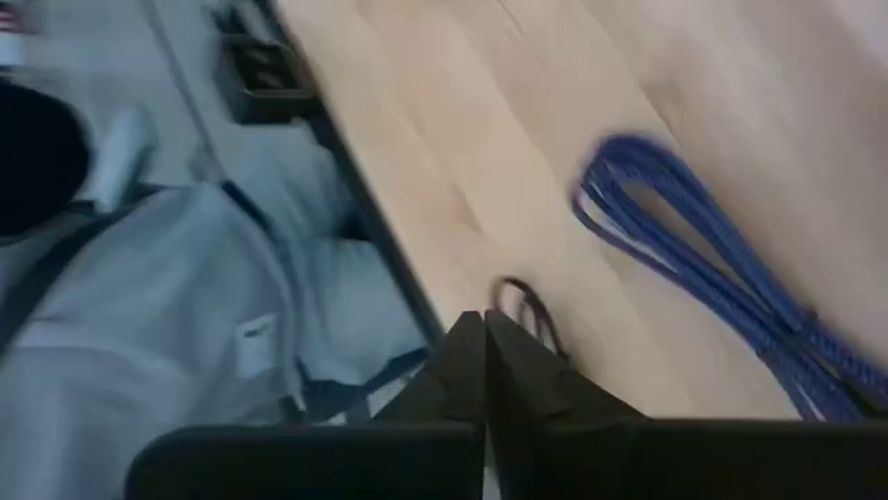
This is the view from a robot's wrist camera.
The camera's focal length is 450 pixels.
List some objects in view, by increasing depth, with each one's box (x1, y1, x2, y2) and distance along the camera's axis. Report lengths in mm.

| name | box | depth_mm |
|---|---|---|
| blue rope bundle | [572, 135, 888, 421] | 135 |
| black plastic box | [214, 36, 319, 125] | 262 |

